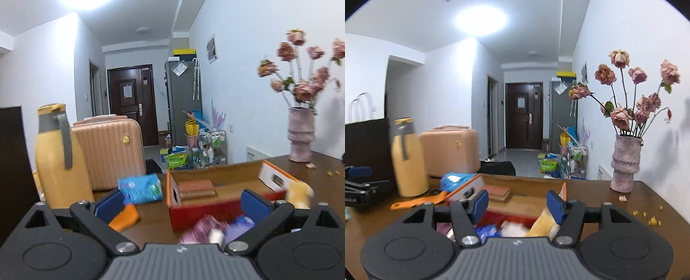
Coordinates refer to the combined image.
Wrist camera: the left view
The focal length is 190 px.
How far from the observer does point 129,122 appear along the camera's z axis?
0.608 meters

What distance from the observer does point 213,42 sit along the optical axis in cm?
218.4

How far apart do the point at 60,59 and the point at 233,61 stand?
2.426 m

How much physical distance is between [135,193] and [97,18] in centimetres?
335.4

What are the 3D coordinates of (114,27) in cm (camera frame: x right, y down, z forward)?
(-118.0, -222.8, 322.0)

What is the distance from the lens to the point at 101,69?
4127 millimetres

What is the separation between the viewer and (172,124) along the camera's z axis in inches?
128.22

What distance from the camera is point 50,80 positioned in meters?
2.401

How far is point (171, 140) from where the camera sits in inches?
137.71

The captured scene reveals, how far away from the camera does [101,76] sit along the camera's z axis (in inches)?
164.19

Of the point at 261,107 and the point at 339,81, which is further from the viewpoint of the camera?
the point at 261,107

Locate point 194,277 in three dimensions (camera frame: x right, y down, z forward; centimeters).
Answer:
(0.6, 3.9, 4.4)

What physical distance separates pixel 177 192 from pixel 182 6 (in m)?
2.922

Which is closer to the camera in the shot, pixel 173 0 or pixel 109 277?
pixel 109 277

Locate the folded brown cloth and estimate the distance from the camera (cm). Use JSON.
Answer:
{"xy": [196, 191], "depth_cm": 52.3}

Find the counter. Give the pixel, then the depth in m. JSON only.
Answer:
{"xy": [338, 204], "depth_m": 0.347}

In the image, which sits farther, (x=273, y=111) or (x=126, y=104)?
(x=126, y=104)

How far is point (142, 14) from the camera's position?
2.846 meters

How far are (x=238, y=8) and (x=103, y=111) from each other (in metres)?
3.620
